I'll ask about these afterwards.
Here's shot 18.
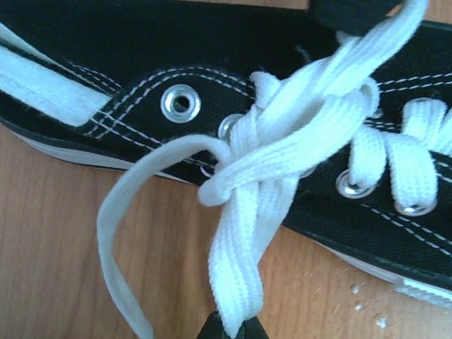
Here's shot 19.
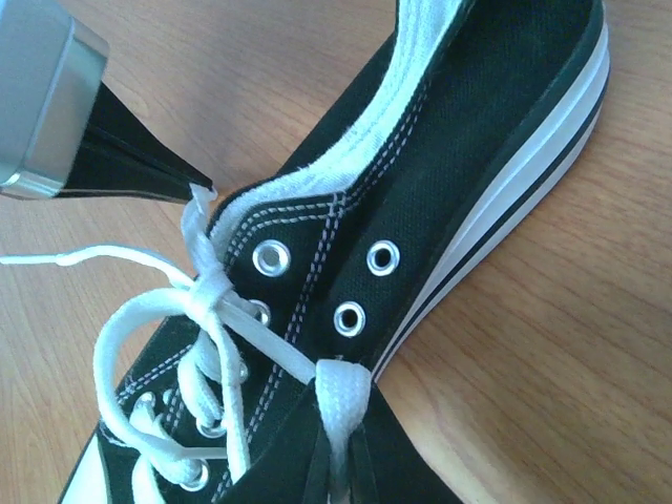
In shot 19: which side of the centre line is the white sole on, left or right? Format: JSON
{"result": "right"}
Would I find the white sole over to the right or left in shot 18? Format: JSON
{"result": "right"}
